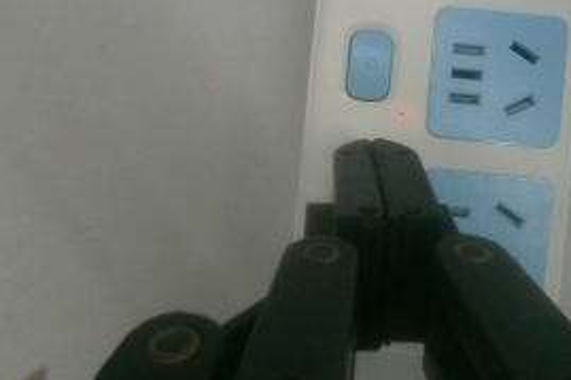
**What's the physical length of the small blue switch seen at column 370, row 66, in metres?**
0.018 m

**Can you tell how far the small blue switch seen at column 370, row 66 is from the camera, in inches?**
4.8 in

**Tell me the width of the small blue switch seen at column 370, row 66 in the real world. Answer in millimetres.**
12 mm

